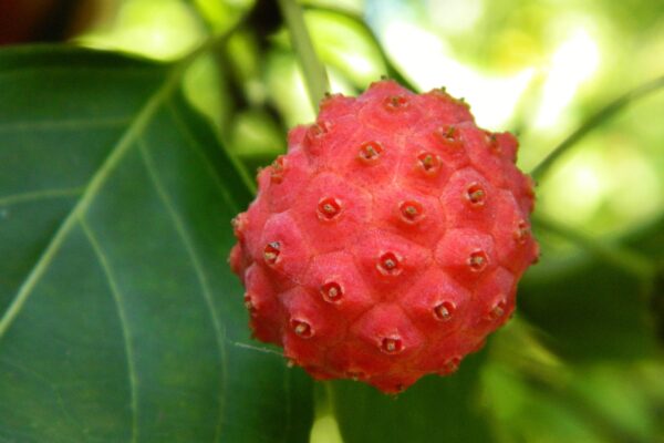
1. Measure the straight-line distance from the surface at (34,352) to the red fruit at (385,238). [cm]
3.2
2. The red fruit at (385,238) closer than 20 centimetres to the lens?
Yes.
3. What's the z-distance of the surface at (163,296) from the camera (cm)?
12.9
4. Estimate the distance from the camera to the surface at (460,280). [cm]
11.5
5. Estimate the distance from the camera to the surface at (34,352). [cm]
12.1
